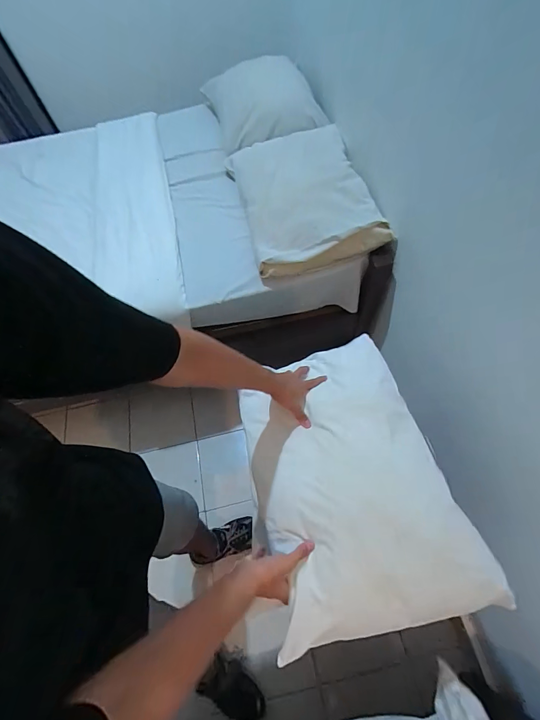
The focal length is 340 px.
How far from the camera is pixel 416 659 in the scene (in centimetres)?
111.2

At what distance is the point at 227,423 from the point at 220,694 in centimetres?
100.2

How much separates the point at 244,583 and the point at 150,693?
20.7 cm

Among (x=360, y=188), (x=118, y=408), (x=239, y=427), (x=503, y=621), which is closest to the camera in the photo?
(x=503, y=621)

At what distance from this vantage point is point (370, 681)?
3.657 feet

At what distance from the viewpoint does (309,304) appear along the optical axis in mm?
1201

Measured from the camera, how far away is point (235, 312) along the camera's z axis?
115.5 cm

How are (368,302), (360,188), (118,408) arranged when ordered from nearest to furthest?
(360,188) < (368,302) < (118,408)

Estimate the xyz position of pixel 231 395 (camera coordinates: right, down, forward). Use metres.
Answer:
(-0.193, 0.181, 1.731)

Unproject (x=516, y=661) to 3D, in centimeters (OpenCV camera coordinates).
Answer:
(59.3, 72.6, 82.1)

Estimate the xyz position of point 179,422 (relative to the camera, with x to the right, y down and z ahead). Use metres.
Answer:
(-0.468, 0.325, 1.765)

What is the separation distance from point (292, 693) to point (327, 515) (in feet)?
3.173

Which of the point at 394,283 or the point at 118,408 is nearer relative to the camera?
the point at 394,283

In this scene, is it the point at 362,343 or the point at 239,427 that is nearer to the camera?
the point at 362,343

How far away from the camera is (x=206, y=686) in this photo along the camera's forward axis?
1.124 m

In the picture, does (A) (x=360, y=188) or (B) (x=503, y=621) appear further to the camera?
(A) (x=360, y=188)

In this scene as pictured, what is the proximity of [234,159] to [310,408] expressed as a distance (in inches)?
39.26

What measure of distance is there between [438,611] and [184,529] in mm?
565

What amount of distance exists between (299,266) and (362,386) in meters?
0.427

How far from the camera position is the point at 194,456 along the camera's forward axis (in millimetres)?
1485

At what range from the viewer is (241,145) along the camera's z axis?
4.076 ft

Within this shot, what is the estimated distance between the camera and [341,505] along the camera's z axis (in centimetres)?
64.7

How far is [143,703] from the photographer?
349 millimetres
